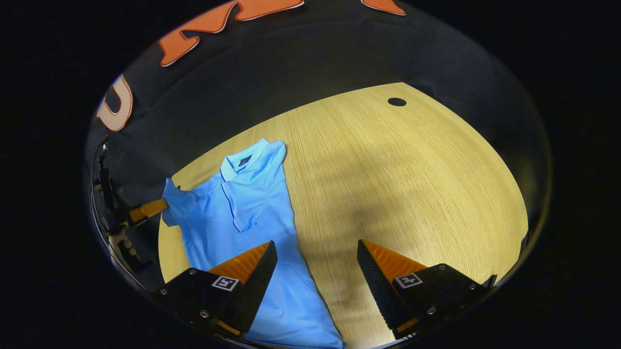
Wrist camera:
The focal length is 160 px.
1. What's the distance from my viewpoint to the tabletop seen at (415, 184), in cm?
It's roughly 21.7 cm from the lens.
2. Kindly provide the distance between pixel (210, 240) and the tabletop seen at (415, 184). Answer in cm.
Somewhere around 43.1 cm.
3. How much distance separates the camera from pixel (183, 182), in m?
Its depth is about 0.478 m.
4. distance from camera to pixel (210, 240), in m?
Around 0.274 m.
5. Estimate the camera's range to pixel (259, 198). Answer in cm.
About 29.6 cm from the camera.
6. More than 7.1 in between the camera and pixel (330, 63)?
yep
